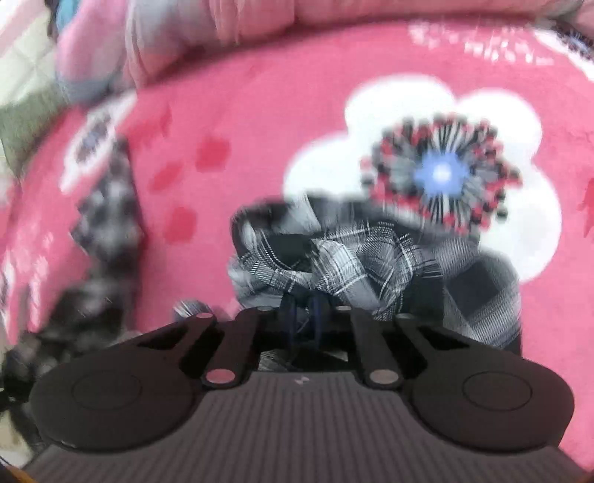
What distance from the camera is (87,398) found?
45 millimetres

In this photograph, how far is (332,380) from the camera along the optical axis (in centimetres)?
6.2

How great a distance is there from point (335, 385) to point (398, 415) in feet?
0.06

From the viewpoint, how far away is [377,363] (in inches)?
2.65

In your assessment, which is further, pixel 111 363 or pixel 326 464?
pixel 111 363

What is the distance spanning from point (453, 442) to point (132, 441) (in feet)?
0.21

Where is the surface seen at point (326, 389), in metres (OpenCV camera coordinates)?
(0.005, 0.032, 0.059)

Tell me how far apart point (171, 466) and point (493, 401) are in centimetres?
7.0

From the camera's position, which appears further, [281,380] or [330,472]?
[281,380]

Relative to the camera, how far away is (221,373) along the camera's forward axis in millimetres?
63

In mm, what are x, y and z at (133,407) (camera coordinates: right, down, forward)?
(-39, 35, 47)

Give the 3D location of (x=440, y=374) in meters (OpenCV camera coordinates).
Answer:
(0.035, 0.031, 0.060)

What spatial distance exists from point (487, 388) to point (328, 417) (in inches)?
1.62

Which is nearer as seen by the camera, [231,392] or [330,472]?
[330,472]

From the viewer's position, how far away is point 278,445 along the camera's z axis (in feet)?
0.14

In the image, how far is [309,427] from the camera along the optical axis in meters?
0.05

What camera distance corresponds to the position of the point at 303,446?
0.04 m

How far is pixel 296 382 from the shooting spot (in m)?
0.06

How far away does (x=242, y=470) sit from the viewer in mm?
37

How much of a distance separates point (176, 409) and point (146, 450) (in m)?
0.01
